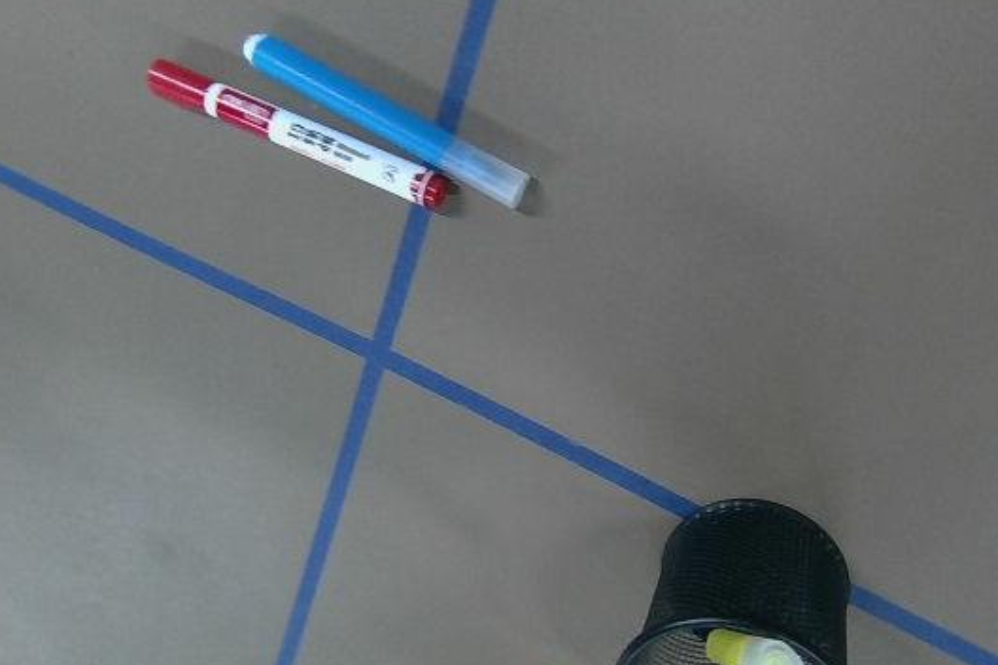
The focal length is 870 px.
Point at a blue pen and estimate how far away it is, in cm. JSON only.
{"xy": [271, 53], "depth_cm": 36.5}
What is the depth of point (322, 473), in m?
0.452
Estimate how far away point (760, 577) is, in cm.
33.5
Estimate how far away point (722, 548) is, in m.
0.361
